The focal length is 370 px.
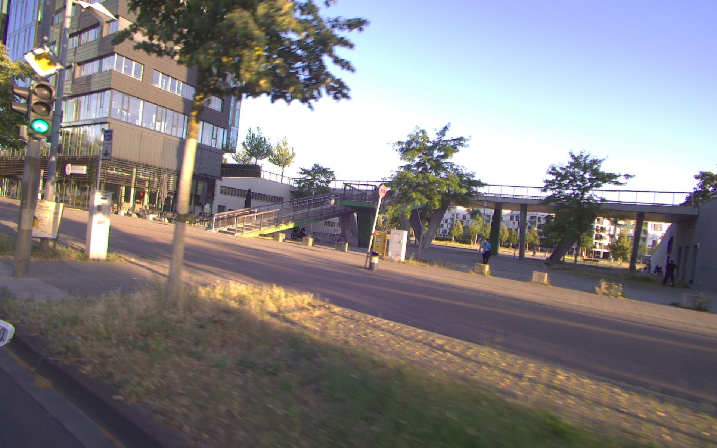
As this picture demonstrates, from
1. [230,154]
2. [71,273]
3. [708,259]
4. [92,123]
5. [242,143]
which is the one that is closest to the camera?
[71,273]

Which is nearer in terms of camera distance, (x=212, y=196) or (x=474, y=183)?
(x=474, y=183)

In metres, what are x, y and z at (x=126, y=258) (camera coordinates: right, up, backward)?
(-6.77, -0.68, -10.65)

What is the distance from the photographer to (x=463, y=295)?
10738mm

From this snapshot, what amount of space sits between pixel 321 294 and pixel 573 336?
538cm

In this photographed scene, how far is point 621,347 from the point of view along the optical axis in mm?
6973

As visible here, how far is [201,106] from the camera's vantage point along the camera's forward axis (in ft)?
15.1

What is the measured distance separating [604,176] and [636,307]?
20.2 m

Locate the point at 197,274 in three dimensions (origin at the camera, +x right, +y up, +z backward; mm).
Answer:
(-4097, -996, -9300)

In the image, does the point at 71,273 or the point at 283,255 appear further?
the point at 283,255

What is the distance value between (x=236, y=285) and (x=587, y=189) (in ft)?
102

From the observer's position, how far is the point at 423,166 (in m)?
20.2

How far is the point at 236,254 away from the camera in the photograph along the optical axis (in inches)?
579

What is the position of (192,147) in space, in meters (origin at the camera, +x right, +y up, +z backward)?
(-2.07, 1.03, -4.57)

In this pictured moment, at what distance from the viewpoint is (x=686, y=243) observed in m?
33.1

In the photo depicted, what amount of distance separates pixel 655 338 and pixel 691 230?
3252 cm

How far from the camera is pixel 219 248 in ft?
53.3

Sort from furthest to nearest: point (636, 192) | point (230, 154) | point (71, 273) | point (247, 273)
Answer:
point (230, 154)
point (636, 192)
point (247, 273)
point (71, 273)

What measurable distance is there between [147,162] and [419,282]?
34306 millimetres

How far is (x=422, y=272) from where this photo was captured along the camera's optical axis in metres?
15.4

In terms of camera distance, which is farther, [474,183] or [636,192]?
[636,192]

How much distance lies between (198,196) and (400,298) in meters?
38.0

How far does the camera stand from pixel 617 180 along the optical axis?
91.3 feet
